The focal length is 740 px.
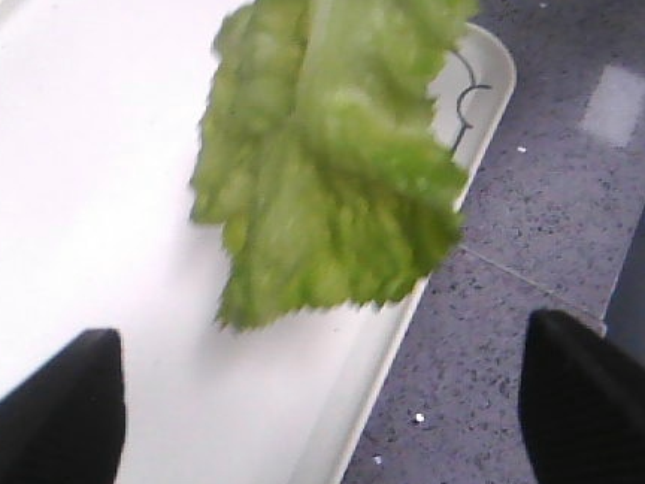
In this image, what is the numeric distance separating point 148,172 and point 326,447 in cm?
15.3

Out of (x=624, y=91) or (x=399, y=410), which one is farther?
(x=624, y=91)

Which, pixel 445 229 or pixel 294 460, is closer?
pixel 445 229

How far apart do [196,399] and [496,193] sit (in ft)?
0.577

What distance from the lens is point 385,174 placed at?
0.166 metres

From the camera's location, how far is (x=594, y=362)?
3.94 inches

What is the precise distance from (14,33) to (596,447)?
1.234 feet

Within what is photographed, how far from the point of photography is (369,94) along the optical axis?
0.565 ft

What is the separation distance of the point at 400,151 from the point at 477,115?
9.24 inches

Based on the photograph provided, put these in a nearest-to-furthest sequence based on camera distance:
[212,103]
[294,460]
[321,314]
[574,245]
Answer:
[212,103]
[294,460]
[321,314]
[574,245]

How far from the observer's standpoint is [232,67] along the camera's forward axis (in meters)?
0.226

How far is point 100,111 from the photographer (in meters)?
0.370

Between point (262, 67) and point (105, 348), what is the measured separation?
0.378 feet

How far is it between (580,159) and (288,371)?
189mm

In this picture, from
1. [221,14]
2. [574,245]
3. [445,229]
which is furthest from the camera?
[221,14]

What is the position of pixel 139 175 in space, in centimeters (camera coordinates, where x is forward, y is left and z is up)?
(35.6, 8.9, 3.2)

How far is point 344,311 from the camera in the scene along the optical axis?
0.334 m

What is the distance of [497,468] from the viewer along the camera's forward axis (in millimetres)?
315

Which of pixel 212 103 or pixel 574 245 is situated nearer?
pixel 212 103

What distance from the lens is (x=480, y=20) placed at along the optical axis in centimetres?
42.2

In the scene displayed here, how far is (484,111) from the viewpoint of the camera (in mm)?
389

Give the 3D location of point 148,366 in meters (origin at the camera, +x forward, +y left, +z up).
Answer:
(0.316, 0.073, -0.052)

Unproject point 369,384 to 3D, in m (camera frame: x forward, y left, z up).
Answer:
(0.319, -0.020, -0.060)
